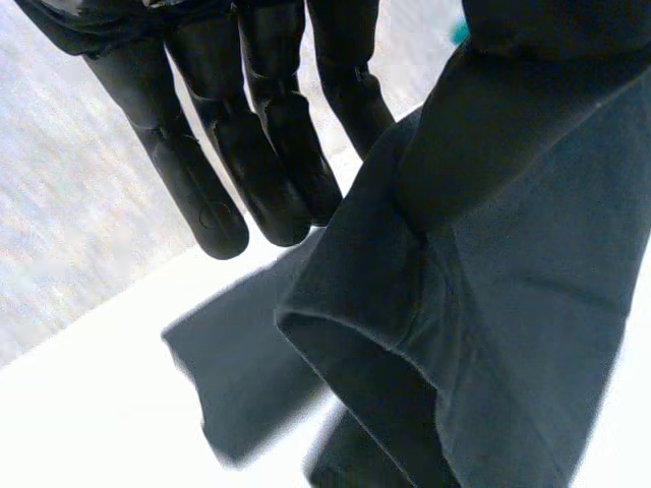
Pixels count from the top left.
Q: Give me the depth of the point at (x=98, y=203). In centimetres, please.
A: Close to 67.0 centimetres.
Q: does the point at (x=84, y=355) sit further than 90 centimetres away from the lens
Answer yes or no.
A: No.
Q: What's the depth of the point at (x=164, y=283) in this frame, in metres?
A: 0.717 metres or so.
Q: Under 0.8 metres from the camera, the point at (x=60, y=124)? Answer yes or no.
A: Yes.
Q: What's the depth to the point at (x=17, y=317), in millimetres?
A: The depth is 632 millimetres.
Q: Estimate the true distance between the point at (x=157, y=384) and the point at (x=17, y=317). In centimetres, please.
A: Roughly 38.6 centimetres.
